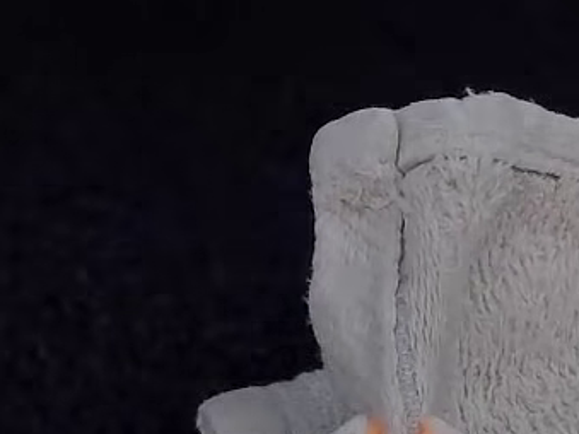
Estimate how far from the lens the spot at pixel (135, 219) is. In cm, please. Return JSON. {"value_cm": 21.9}
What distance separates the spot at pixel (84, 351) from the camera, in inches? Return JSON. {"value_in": 8.0}
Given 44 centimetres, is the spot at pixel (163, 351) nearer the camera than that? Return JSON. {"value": true}
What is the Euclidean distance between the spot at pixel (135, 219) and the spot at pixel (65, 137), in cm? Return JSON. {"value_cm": 3.1}
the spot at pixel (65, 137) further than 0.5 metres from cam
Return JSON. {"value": false}
